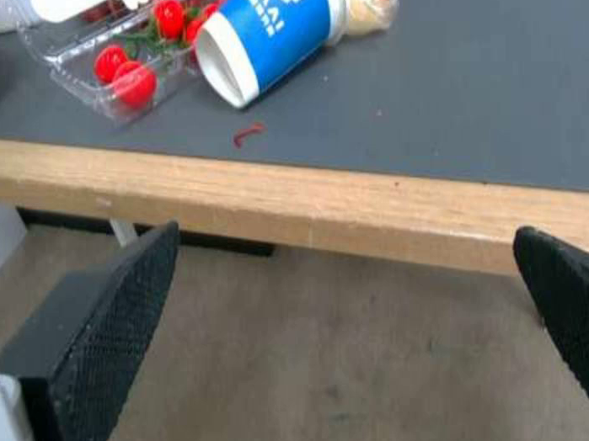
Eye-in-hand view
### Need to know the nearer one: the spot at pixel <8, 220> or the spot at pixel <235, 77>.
spot at pixel <235, 77>

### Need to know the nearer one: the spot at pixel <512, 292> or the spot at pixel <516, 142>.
spot at pixel <516, 142>

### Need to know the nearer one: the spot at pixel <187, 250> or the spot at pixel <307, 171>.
spot at pixel <307, 171>

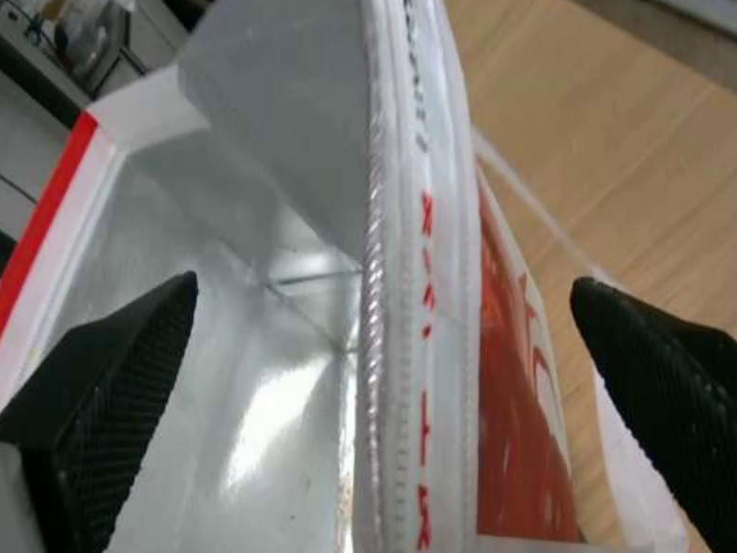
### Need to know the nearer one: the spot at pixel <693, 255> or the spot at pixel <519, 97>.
spot at pixel <693, 255>

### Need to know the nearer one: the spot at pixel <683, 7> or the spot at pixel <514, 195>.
spot at pixel <514, 195>

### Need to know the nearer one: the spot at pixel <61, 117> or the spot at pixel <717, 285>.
spot at pixel <717, 285>

